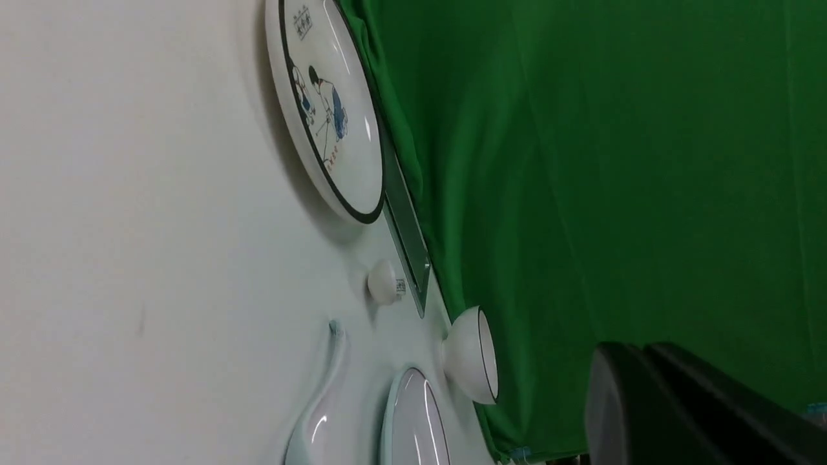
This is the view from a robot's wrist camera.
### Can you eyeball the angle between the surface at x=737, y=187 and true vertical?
1°

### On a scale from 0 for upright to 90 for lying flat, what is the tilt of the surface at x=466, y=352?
28°

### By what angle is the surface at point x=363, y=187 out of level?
29°

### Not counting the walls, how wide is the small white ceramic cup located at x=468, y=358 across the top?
103 millimeters

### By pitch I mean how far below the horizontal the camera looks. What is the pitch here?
13°

